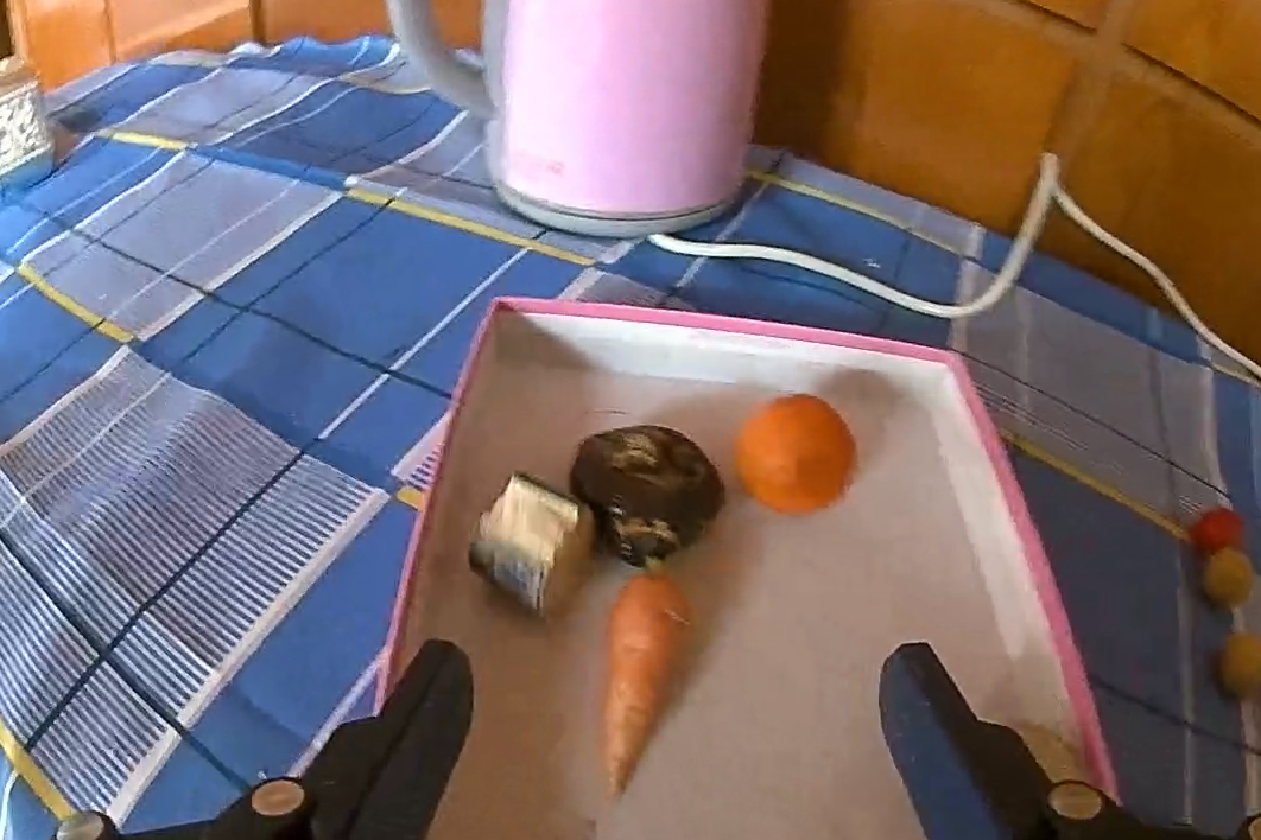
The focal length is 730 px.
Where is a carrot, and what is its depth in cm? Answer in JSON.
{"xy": [641, 675], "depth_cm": 18.2}
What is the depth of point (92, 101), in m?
0.486
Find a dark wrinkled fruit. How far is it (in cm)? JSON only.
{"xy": [647, 491], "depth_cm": 21.3}
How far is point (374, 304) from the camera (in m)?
0.300
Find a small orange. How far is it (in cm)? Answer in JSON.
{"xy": [796, 452], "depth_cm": 22.4}
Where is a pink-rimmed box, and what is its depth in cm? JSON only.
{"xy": [1026, 548], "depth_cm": 21.6}
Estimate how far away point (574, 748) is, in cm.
17.9
